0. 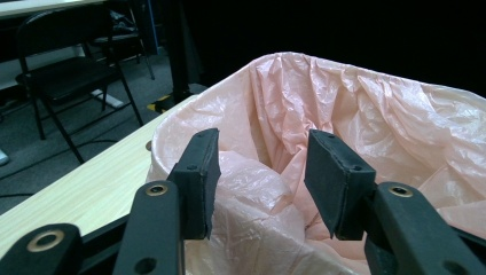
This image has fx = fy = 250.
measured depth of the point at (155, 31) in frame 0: 236 cm
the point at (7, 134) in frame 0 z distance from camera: 160 cm
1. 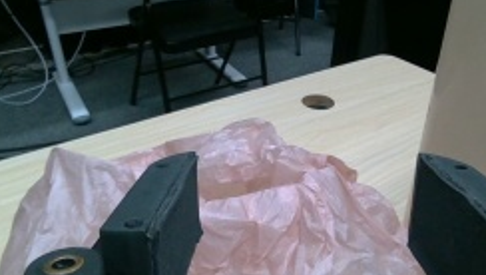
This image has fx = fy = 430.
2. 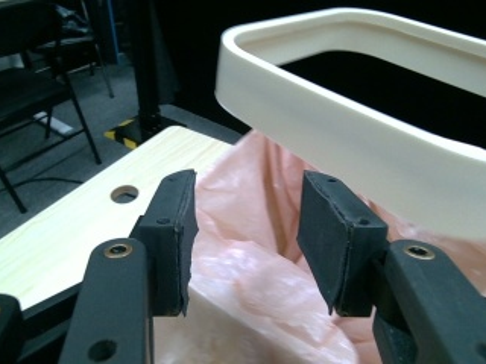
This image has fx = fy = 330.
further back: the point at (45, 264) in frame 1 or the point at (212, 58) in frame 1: The point at (212, 58) in frame 1
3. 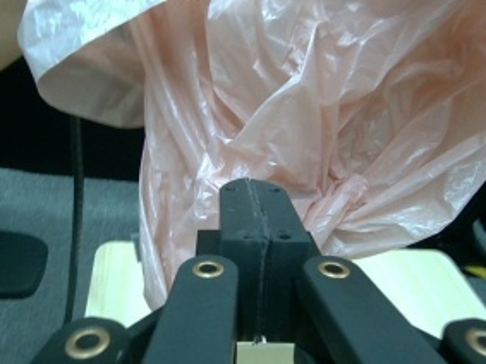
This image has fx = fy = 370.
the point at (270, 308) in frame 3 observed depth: 9 cm
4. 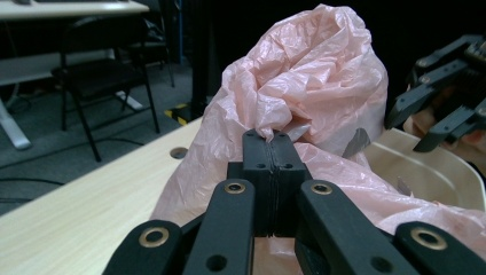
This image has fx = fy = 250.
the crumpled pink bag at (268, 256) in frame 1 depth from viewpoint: 19 cm
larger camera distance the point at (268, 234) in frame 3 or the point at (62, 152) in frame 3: The point at (62, 152) in frame 3
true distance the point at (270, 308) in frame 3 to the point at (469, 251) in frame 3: 184 cm
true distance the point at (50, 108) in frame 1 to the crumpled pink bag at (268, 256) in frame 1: 196 cm
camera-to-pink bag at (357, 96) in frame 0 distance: 20 cm
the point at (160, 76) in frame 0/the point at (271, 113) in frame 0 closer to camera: The point at (271, 113) in frame 0
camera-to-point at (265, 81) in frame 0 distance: 21 cm
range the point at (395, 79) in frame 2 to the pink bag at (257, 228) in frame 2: 108 cm
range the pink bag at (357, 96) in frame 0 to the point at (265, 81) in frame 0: 8 cm
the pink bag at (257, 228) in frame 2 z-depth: 19 cm
